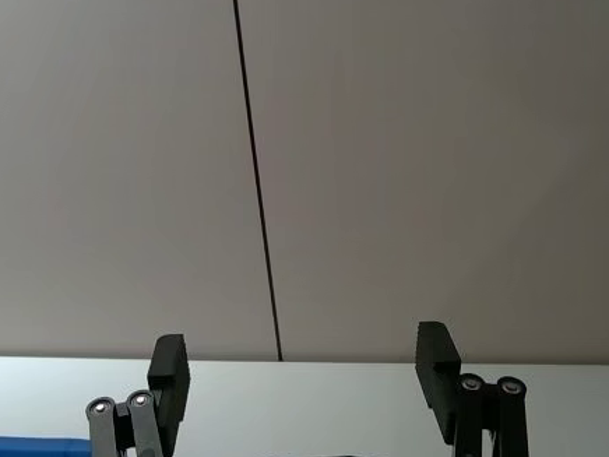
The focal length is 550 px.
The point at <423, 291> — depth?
Maybe 59.7 cm.
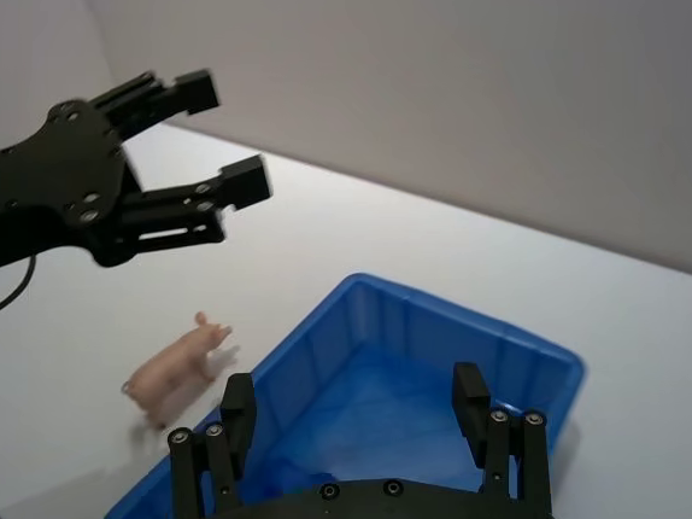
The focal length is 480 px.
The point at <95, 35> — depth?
Maybe 82.5 cm.
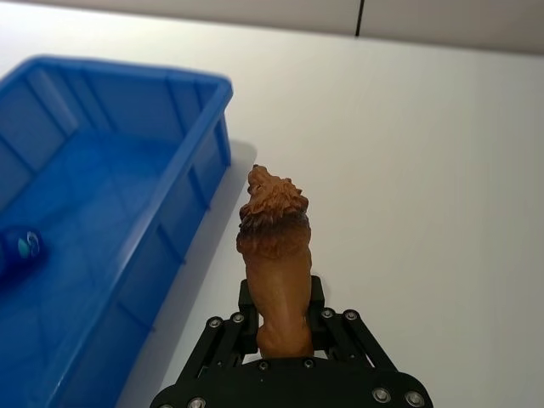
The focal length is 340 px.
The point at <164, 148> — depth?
Maybe 30.1 cm.
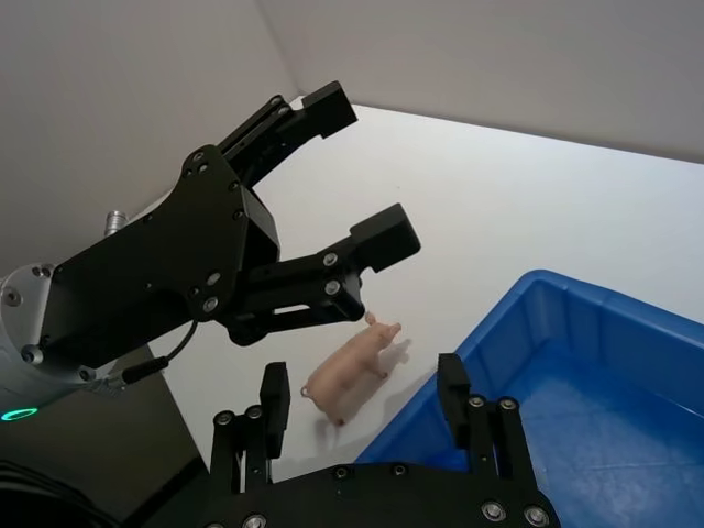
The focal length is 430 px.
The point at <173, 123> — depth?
Maybe 78.7 cm.
